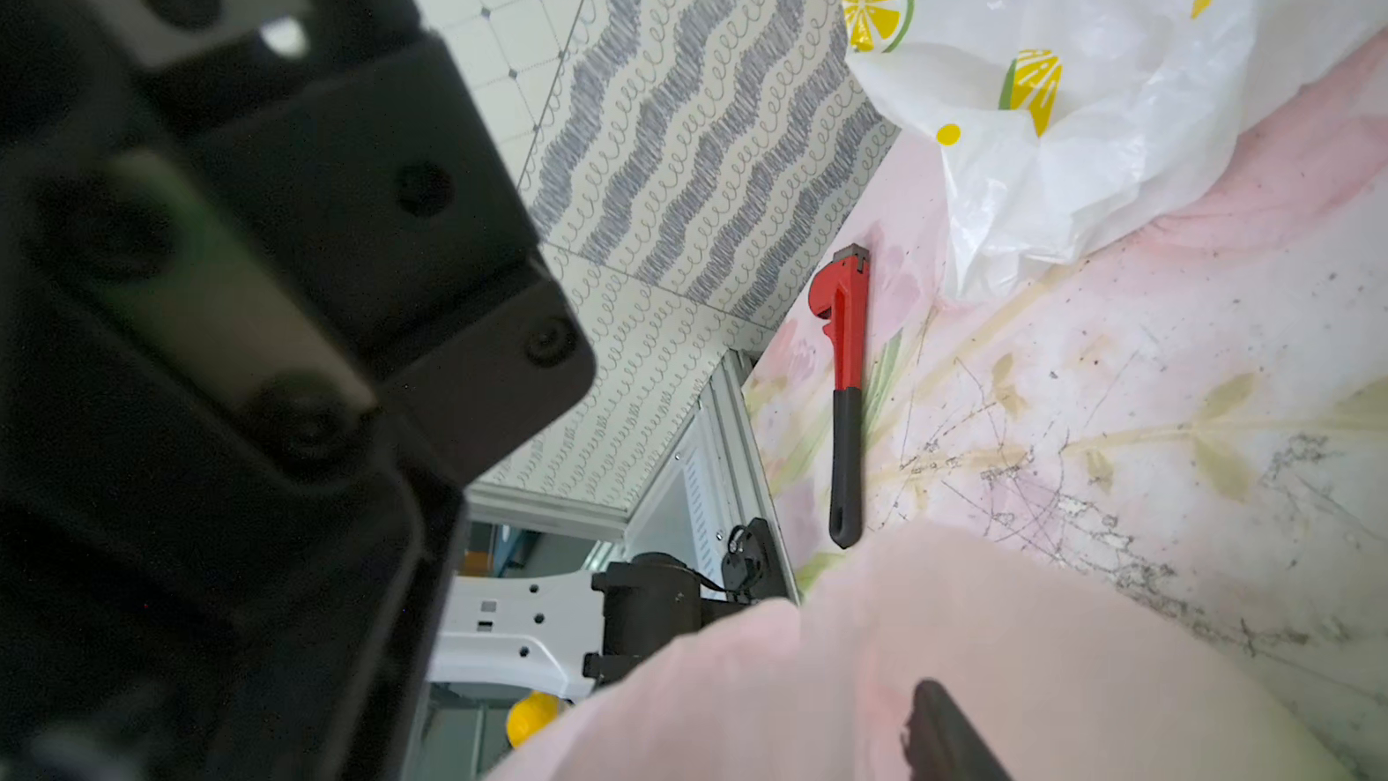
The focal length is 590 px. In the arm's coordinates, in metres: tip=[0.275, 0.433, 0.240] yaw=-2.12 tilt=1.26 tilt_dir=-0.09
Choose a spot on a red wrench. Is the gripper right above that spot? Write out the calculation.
Red wrench: pixel (846, 377)
Spot straight below the gripper: (1288, 759)
Error right in the image ≈ -0.183 m
Error up in the image ≈ 0.236 m
Image right, in the arm's axes = (cos(yaw), sin(yaw)) = (cos(-2.12), sin(-2.12)) = (-0.522, -0.853)
Image up, in the arm's axes = (-sin(yaw), cos(yaw)) = (0.853, -0.522)
Move = error right × image right + error up × image up = -0.183 × (-0.522, -0.853) + 0.236 × (0.853, -0.522) = (0.297, 0.033) m
Goal = tip + move = (0.275, 0.433) + (0.297, 0.033) = (0.572, 0.466) m
Distance to move = √(0.297² + 0.033²) = 0.299 m
Lined up (within 0.02 m)? 0.299 ≥ 0.02, so no
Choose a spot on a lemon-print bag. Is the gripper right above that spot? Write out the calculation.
Lemon-print bag: pixel (1065, 48)
Spot straight below the gripper: (1288, 759)
Error right in the image ≈ 0.038 m, ignoring height (the point only appears left of the landing spot because of the viewpoint)
Error up in the image ≈ 0.290 m
Image right, in the arm's axes = (cos(yaw), sin(yaw)) = (cos(-2.12), sin(-2.12)) = (-0.522, -0.853)
Image up, in the arm's axes = (-sin(yaw), cos(yaw)) = (0.853, -0.522)
Move = error right × image right + error up × image up = 0.038 × (-0.522, -0.853) + 0.290 × (0.853, -0.522) = (0.228, -0.184) m
Goal = tip + move = (0.275, 0.433) + (0.228, -0.184) = (0.503, 0.249) m
Distance to move = √(0.228² + (-0.184)²) = 0.293 m
Lined up (within 0.02 m)? 0.293 ≥ 0.02, so no
